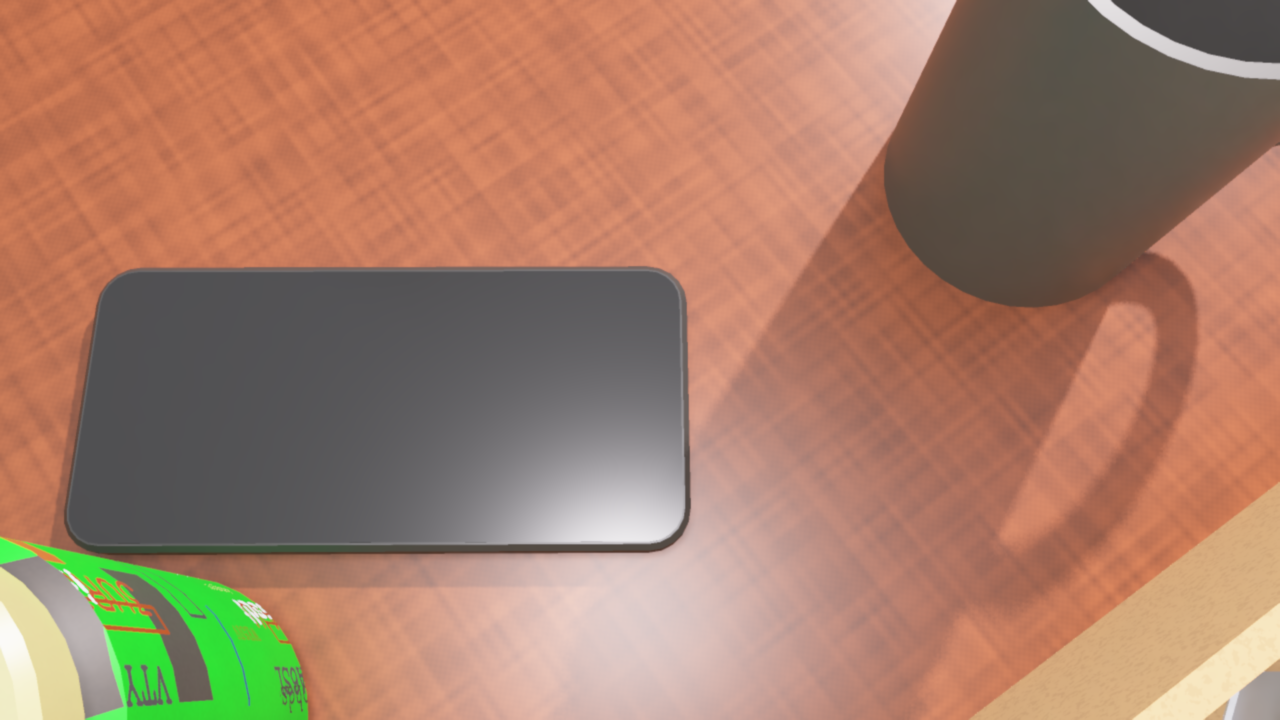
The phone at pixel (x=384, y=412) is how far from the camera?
Roughly 10.2 inches
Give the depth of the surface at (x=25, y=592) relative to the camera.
Roughly 6.0 inches
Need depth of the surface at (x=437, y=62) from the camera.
Roughly 11.7 inches
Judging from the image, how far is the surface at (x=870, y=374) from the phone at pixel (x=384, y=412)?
Roughly 4.9 inches
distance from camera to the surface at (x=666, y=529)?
Roughly 9.8 inches
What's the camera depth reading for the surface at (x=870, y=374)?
Roughly 10.6 inches
